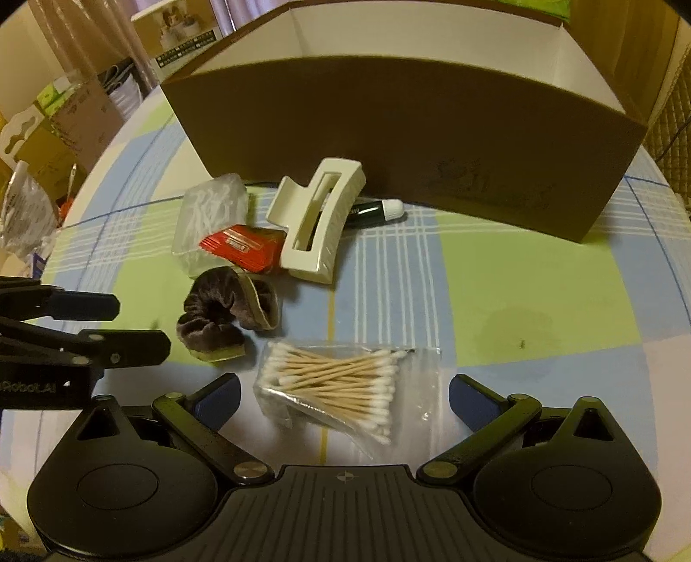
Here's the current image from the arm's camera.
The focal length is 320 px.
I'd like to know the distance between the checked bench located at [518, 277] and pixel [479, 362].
6.9 cm
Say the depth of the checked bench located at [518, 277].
19.8 cm
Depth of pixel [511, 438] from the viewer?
6.7 cm
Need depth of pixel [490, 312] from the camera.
19.1 cm
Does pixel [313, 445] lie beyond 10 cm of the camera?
Yes
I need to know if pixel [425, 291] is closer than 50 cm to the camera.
Yes
